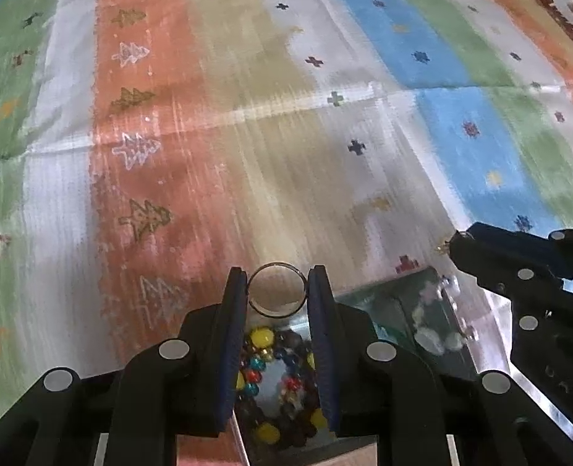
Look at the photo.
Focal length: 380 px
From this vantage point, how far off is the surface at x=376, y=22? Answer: about 41.8 centimeters
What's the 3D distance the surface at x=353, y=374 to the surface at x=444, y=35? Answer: about 50.2 centimeters
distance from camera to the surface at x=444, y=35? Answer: about 43.2 centimeters
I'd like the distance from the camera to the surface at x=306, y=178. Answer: about 31.5 centimeters
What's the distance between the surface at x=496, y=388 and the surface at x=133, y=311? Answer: about 23.6 centimeters
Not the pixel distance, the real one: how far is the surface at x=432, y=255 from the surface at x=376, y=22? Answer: about 30.7 centimeters
